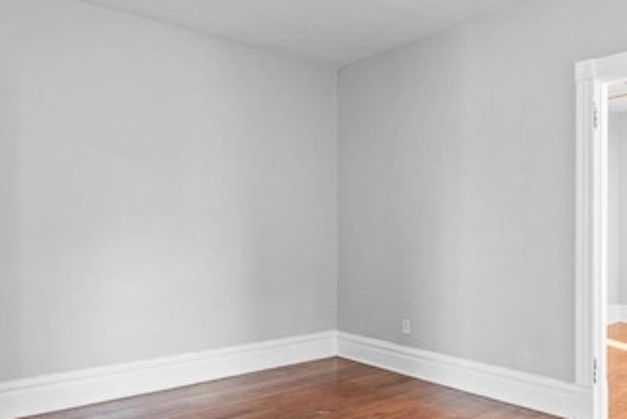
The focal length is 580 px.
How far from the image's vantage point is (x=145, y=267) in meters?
4.45

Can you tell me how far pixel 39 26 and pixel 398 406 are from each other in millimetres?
3590

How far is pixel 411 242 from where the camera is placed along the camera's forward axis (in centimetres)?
486

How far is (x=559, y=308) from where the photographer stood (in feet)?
12.2

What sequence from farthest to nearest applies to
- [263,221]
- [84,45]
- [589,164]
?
1. [263,221]
2. [84,45]
3. [589,164]

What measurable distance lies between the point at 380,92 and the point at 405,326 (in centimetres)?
208

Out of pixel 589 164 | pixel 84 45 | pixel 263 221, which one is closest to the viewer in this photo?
pixel 589 164

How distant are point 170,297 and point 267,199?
1.22m

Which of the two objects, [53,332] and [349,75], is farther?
[349,75]

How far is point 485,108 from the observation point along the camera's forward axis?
4257 millimetres

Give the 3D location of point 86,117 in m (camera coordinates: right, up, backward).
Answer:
(-1.61, 0.65, -4.23)

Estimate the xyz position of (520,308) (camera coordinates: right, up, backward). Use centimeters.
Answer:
(146, -70, -397)

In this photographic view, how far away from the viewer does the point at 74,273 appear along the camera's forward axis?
4139mm

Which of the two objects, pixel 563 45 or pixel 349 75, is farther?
pixel 349 75

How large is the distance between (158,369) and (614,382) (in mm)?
3595

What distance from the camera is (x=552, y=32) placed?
3.84m

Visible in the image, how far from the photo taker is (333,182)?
5678 millimetres

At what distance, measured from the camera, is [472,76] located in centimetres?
436

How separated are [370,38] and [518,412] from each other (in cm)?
310

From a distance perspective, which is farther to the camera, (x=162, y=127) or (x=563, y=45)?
(x=162, y=127)

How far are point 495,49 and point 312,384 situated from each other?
2903 mm

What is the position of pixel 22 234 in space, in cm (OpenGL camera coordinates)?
(-193, -17, -394)

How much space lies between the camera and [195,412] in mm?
3928
